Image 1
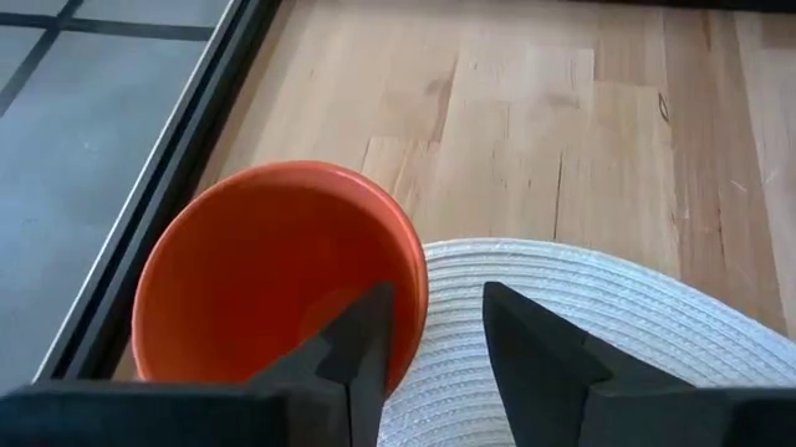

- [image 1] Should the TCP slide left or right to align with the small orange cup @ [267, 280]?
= left
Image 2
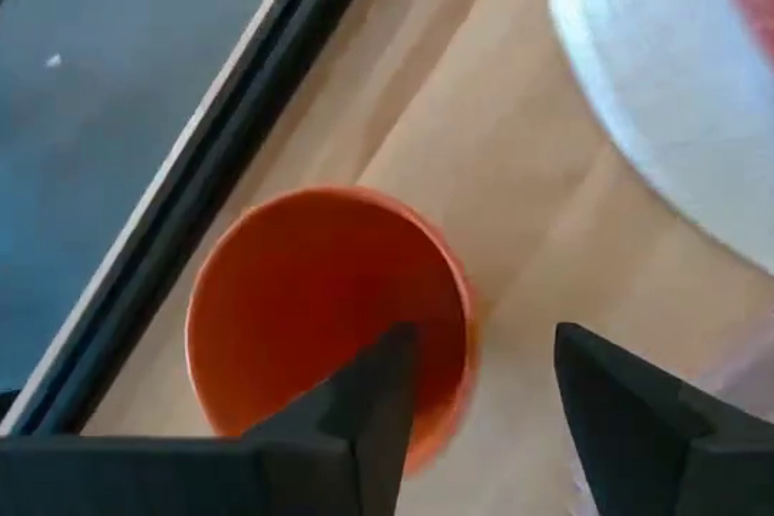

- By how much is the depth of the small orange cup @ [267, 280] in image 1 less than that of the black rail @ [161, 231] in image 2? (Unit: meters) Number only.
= 0.107
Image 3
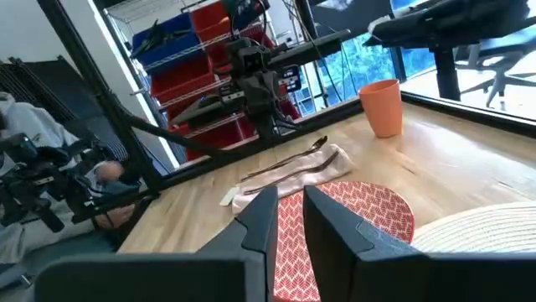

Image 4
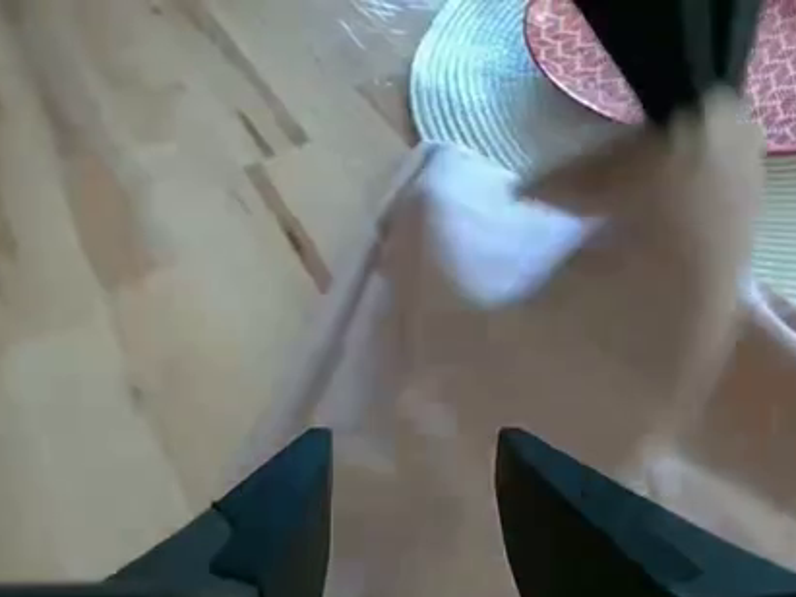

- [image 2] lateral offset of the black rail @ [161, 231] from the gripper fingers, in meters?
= left: 0.168
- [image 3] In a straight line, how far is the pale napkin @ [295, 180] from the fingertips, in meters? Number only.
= 0.416
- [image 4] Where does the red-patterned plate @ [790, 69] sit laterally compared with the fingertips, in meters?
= right: 0.237
